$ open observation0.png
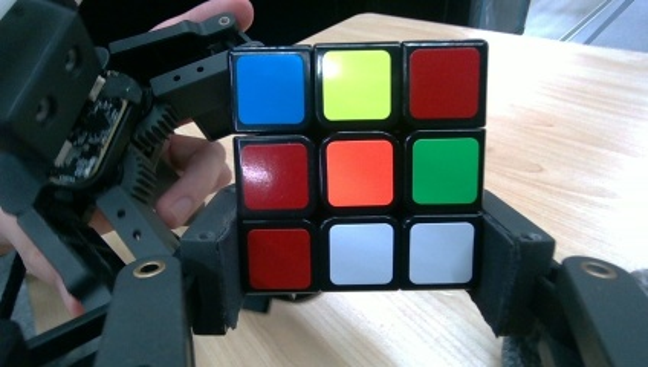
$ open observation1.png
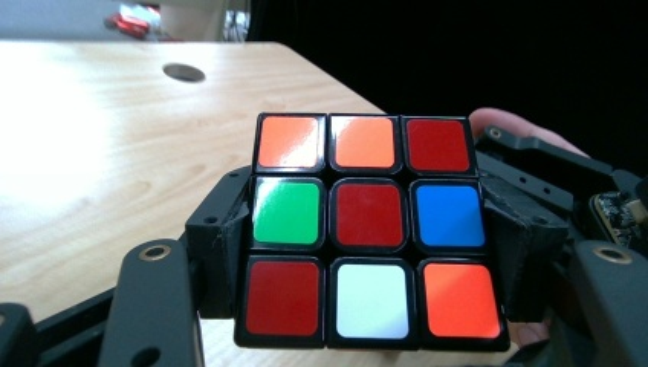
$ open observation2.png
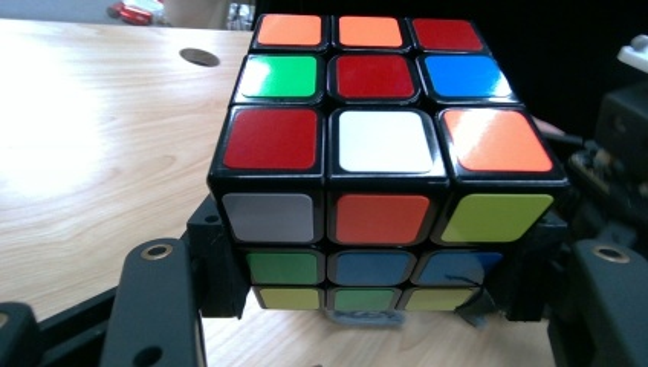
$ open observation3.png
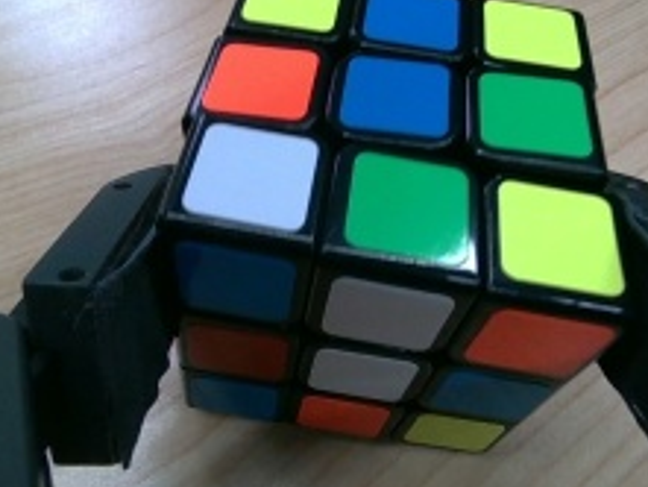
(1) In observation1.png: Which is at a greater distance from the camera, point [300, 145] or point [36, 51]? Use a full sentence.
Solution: Seen from the camera, of point [300, 145] and point [36, 51] the further one is point [36, 51].
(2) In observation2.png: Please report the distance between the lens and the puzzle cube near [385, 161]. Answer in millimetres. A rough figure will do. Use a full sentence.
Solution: Measured from the camera, the puzzle cube near [385, 161] is 64 millimeters away.
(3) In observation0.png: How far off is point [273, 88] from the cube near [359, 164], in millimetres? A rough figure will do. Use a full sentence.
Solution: The direct distance between the cube near [359, 164] and point [273, 88] works out to 26 millimeters.
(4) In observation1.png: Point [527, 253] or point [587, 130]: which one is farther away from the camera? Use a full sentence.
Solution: Between point [587, 130] and point [527, 253], the one that lies farther from the camera is point [587, 130].
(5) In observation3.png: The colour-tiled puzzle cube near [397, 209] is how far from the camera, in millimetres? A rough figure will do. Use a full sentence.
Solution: The distance from the camera to the colour-tiled puzzle cube near [397, 209] is 74 millimeters.
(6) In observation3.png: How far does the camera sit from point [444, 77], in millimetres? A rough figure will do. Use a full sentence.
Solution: From the lens, point [444, 77] is about 86 millimeters away.
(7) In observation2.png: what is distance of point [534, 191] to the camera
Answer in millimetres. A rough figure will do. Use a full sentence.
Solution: From where the picture was taken, point [534, 191] is about 62 millimeters away.
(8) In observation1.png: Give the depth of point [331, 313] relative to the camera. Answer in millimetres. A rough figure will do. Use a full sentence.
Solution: From the look of it, point [331, 313] is 82 millimeters from the camera.
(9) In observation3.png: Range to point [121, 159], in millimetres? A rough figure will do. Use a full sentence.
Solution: The distance between the lens and point [121, 159] is 149 millimeters.
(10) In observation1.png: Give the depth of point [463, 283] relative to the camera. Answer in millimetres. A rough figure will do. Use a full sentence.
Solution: From the lens, point [463, 283] is about 82 millimeters away.
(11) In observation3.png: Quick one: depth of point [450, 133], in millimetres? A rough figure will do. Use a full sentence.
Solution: Point [450, 133] lies at roughly 81 millimeters from the camera.
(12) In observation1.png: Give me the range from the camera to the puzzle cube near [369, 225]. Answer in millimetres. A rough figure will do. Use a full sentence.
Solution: The depth of the puzzle cube near [369, 225] is 89 millimeters.
